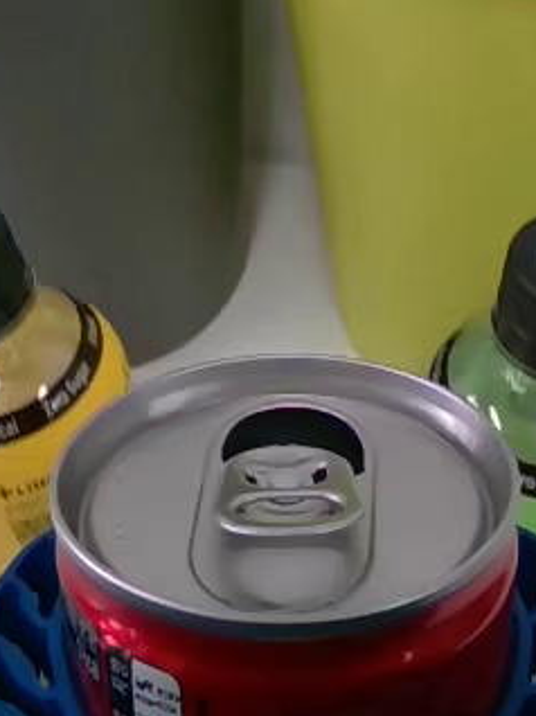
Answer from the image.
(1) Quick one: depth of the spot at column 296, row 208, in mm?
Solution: 493mm
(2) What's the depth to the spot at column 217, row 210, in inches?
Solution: 15.6in
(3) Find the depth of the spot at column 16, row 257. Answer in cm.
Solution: 20.1cm
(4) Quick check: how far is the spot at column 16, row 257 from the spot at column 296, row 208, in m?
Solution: 0.308m
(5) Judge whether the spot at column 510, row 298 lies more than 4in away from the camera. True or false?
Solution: true
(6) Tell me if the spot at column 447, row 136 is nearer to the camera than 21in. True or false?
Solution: true
